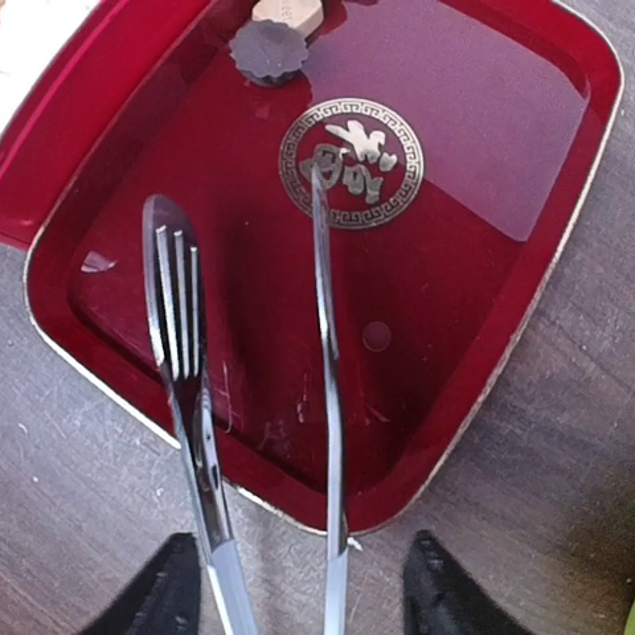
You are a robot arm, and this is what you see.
The lateral correction needed for the dark red tray seen at 500,91 is to the right.
Ignoring sideways offset, the dark red tray seen at 500,91 is ahead of the fingertips along the approach axis by 123 mm.
